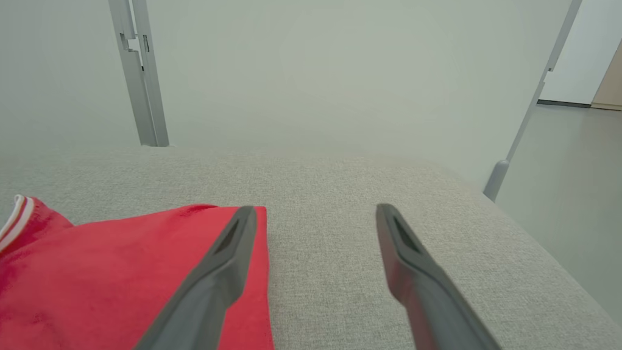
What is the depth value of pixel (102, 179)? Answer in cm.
35.7 cm
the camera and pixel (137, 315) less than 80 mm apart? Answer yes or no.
no
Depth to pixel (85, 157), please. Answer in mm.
415 mm
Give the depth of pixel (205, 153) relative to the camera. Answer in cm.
45.6 cm
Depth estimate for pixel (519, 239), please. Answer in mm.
348 mm
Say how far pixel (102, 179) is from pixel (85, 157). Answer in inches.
3.7 in
